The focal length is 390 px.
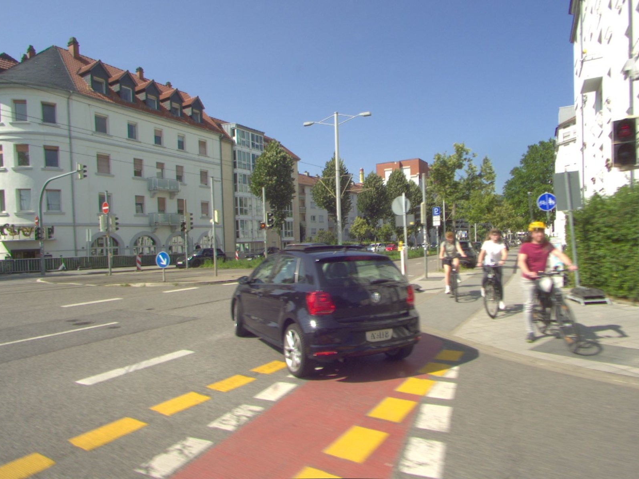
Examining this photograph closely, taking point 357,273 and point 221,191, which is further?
point 221,191

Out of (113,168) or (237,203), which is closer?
(113,168)

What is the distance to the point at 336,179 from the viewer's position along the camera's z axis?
112ft

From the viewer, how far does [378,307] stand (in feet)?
14.3

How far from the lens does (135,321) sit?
310 inches

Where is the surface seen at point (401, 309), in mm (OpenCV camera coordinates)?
(986, 810, 4644)

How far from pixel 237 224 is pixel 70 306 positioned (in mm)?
39911

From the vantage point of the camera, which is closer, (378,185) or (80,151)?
(80,151)

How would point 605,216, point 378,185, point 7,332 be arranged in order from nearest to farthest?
point 7,332 → point 605,216 → point 378,185

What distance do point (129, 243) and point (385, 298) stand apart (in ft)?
125

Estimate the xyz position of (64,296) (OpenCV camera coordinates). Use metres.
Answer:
(-7.26, 1.57, 11.46)

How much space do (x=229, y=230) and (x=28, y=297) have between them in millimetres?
37184

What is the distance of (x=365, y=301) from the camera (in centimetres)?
430

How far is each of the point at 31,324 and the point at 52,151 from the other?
35713mm

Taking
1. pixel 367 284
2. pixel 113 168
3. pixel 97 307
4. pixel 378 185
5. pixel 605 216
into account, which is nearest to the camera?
pixel 367 284

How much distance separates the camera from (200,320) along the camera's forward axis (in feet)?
26.7

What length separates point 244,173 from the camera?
163 feet

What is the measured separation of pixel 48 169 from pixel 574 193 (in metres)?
36.9

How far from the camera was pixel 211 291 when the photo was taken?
506 inches

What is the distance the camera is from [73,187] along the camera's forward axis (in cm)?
3384

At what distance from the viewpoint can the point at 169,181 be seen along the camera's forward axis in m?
40.9

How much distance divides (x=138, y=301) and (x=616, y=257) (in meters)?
11.7

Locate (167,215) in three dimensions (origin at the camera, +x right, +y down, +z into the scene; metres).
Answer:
(-15.14, -2.28, 39.73)
